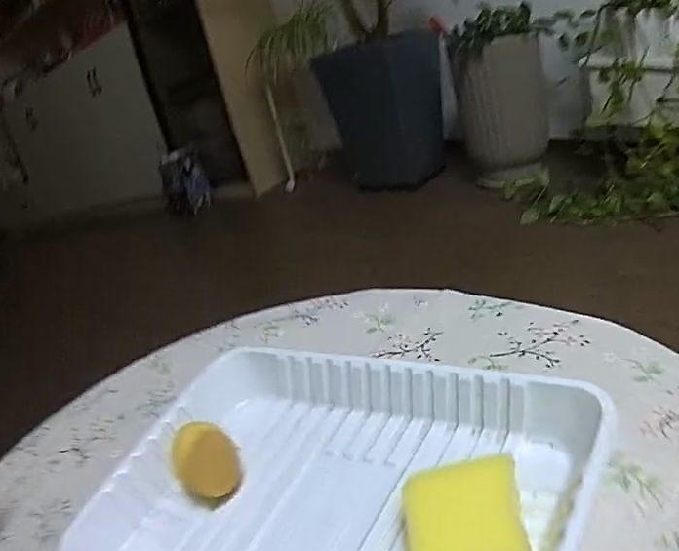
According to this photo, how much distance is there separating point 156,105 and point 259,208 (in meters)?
0.837

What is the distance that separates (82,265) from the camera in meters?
2.684

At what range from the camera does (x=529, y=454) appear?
0.960 feet

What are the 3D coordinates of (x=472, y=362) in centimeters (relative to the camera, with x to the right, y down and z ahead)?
(8.6, 5.6, 37.7)

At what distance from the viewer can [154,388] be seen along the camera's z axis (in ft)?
1.573

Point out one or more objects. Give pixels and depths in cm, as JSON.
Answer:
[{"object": "white ribbed tray", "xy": [570, 407], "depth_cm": 28.7}, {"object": "rectangular yellow sponge", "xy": [464, 531], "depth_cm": 23.1}]

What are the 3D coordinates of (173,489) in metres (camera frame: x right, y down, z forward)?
(-0.111, 0.128, 0.358)

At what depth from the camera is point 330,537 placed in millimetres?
284

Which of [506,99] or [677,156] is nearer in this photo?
[677,156]

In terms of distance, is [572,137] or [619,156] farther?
[572,137]

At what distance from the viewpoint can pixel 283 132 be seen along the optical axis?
2.482 meters

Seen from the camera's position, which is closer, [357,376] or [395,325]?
[357,376]

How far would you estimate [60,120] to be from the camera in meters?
3.184

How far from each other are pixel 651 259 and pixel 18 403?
1.895 meters

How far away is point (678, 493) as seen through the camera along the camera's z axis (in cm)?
23.8

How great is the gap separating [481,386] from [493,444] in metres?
0.033

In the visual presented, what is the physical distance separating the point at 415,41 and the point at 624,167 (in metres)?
0.779

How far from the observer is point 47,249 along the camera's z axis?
10.957 feet
